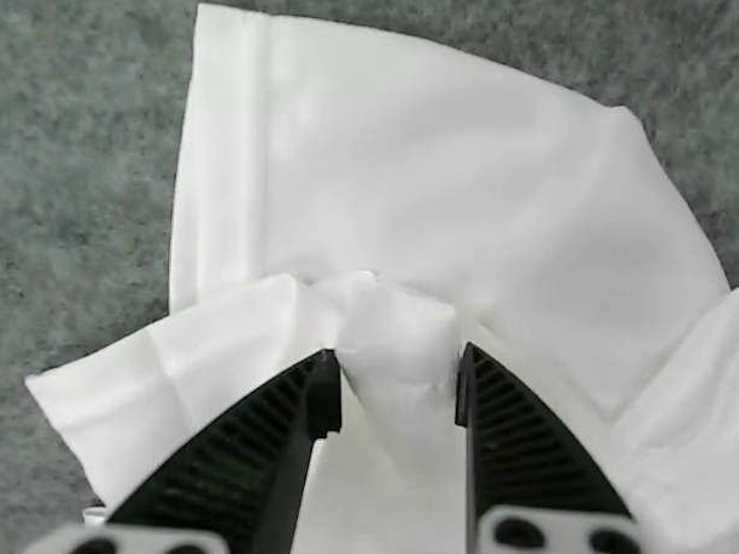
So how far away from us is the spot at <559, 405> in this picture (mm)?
165
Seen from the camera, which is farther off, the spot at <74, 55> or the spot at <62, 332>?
spot at <62, 332>
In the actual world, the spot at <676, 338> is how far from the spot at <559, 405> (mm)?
43
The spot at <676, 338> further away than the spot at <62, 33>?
Yes
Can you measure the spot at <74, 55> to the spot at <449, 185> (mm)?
100
